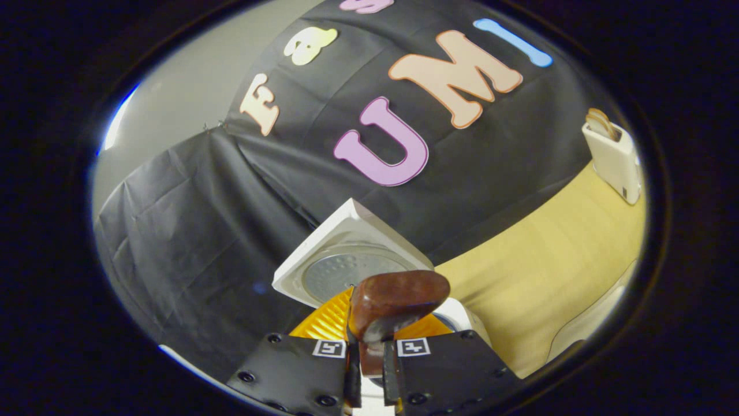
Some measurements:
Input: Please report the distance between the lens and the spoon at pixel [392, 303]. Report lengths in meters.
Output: About 0.058 m.
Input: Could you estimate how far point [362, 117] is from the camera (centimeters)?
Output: About 49.4 cm.
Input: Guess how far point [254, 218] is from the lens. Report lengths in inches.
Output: About 27.8 in.
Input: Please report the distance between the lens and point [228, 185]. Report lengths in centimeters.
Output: About 67.9 cm.
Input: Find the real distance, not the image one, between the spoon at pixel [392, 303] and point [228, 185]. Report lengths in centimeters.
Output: About 93.0 cm.
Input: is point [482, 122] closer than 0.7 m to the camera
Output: Yep.
